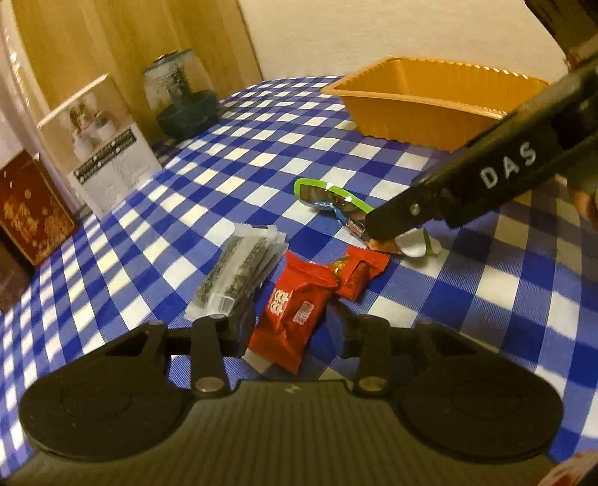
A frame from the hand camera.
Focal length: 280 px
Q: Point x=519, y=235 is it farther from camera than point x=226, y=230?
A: Nope
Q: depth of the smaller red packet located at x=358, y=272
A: 17cm
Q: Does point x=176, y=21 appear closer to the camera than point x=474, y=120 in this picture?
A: Nope
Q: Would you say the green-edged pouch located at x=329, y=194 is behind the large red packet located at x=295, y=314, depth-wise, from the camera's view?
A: Yep
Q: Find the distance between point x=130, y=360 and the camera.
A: 6cm
